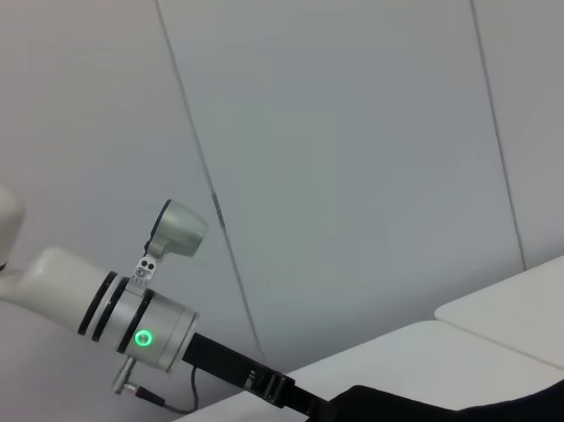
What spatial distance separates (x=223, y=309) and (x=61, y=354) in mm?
193

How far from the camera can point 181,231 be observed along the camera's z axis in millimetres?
515

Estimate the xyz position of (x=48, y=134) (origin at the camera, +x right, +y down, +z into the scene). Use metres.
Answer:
(-0.257, -0.085, 0.705)

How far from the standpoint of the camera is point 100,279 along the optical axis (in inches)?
19.28

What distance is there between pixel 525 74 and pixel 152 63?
1.642 ft

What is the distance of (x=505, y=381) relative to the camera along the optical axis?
61.1 centimetres

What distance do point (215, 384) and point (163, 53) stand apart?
0.400 m

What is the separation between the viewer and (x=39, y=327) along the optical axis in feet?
2.349

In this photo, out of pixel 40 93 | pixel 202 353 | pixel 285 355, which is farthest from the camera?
pixel 285 355

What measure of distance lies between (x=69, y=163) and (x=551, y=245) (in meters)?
0.670

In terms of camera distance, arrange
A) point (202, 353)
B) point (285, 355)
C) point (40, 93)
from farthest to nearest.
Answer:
point (285, 355) > point (40, 93) > point (202, 353)

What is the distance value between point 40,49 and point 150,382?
401mm

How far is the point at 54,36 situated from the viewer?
2.280ft

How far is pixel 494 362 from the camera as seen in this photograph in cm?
65.3

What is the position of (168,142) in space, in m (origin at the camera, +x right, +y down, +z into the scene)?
(-0.132, -0.080, 0.744)

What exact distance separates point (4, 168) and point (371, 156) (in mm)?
437

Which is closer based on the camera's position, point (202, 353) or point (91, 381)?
point (202, 353)

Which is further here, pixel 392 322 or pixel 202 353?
pixel 392 322

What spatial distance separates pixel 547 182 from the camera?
35.70 inches

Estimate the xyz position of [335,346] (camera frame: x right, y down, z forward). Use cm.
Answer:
(7.0, 17.9, 83.4)

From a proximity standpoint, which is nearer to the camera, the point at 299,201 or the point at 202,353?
the point at 202,353

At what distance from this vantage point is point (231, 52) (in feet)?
2.471

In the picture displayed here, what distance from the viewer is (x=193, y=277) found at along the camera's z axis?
2.537 feet
